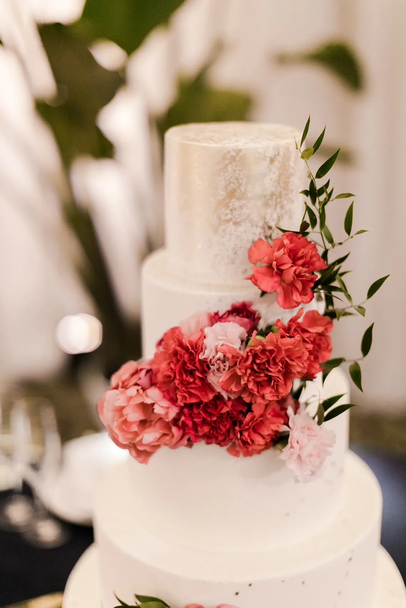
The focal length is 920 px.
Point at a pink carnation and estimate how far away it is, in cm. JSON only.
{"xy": [265, 368], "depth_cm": 75.5}
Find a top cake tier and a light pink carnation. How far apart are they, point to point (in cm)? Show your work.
Top cake tier: pixel (228, 195), depth ≈ 81.7 cm
Light pink carnation: pixel (136, 422), depth ≈ 77.8 cm
Offset in the image plane ≈ 21.2 cm
Depth offset = 81.7 − 77.8 = 3.9 cm
Straight-line distance = √(offset in the image plane² + depth offset²) = √(21.2² + 3.9²) = 21.6 cm
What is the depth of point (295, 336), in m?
0.764
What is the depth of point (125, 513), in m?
0.911
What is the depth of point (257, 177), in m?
0.813
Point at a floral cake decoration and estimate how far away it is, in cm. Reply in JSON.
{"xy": [251, 356], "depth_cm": 75.0}
